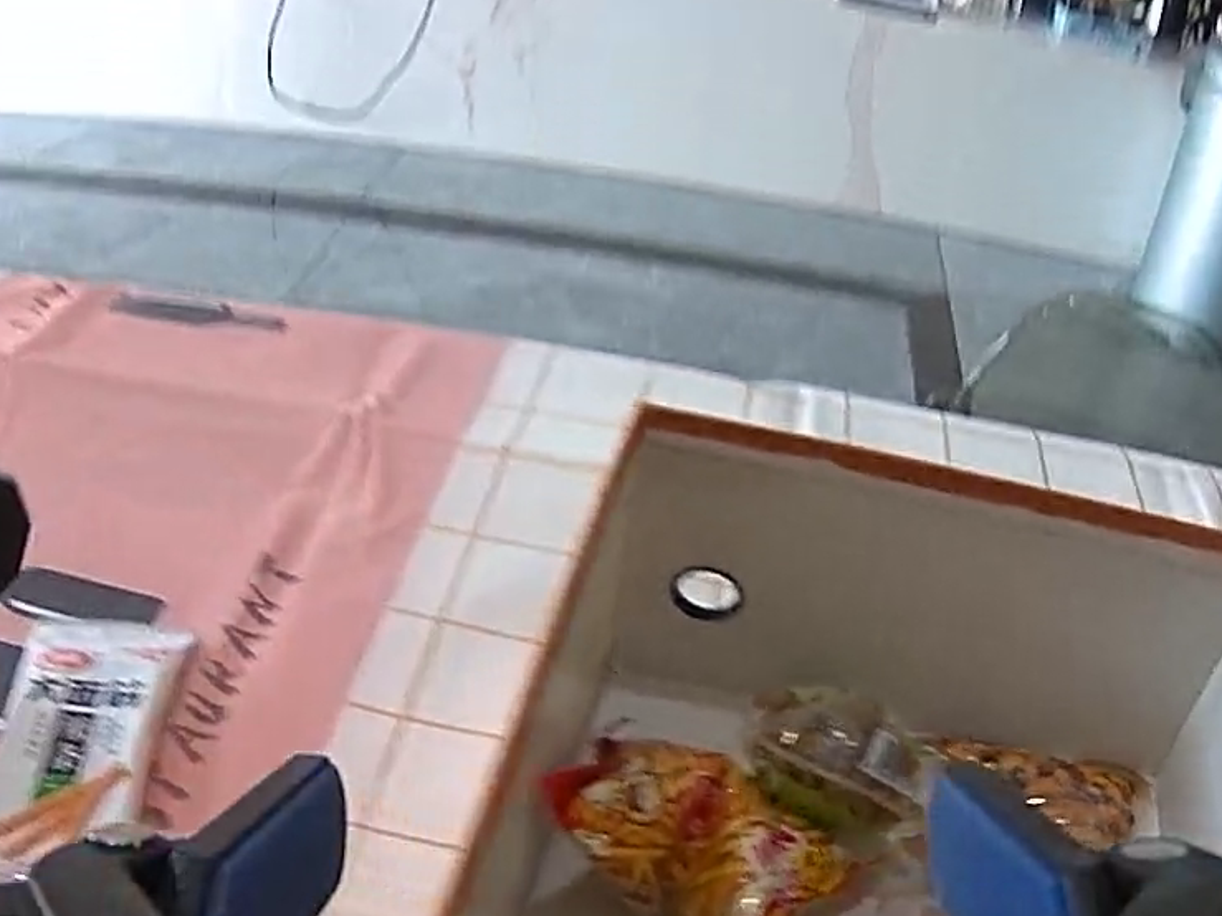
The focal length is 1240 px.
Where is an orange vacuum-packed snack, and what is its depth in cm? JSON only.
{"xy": [682, 834], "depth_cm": 32.9}
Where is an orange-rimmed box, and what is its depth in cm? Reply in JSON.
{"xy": [994, 610], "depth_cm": 38.4}
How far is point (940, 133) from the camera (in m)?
1.639
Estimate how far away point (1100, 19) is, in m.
1.620
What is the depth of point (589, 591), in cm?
34.3
